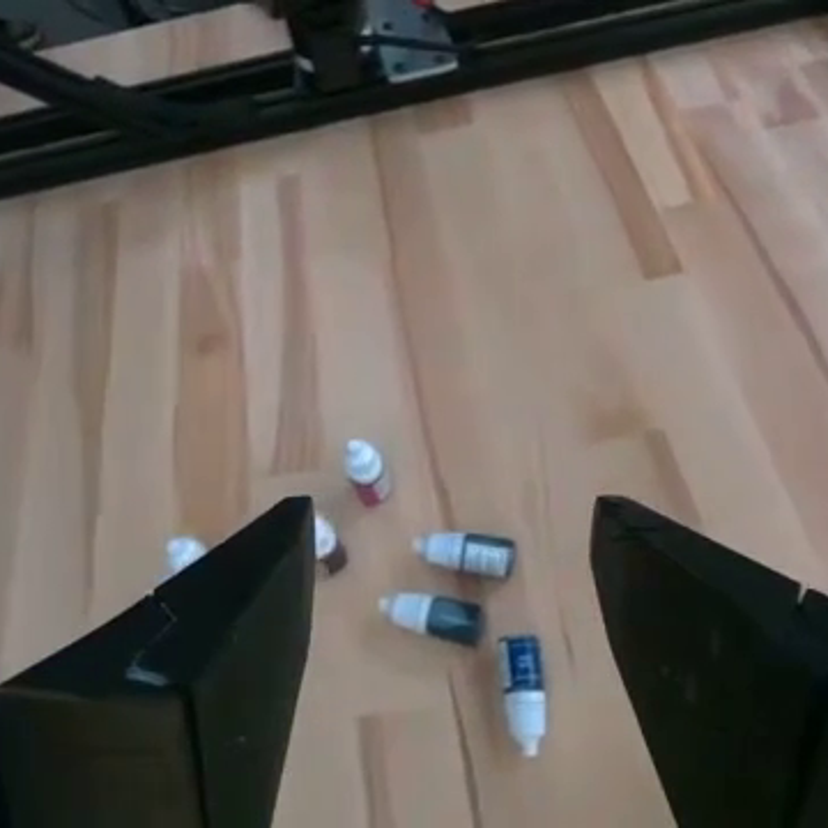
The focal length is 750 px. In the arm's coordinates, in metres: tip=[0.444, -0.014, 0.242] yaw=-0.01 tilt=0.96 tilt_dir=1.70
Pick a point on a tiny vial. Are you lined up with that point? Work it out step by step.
Tiny vial: at (440, 617)
Going straight down, the gripper lands at: (541, 775)
Gap right in the picture ≈ -0.038 m
Gap up in the picture ≈ 0.064 m
Picture right, in the arm's axes = (cos(yaw), sin(yaw)) = (cos(-0.01), sin(-0.01)) = (1.000, -0.010)
Picture up, in the arm's axes = (-sin(yaw), cos(yaw)) = (0.010, 1.000)
Move = gap right * picture right + gap up * picture up = -0.038 * (1.000, -0.010) + 0.064 * (0.010, 1.000) = (-0.037, 0.064) m
Target = tip + move = (0.444, -0.014) + (-0.037, 0.064) = (0.407, 0.050) m
Distance to move = sqrt((-0.037)^2 + 0.064^2) = 0.074 m
Lined up (within 0.02 m)? 0.074 >= 0.02, so no
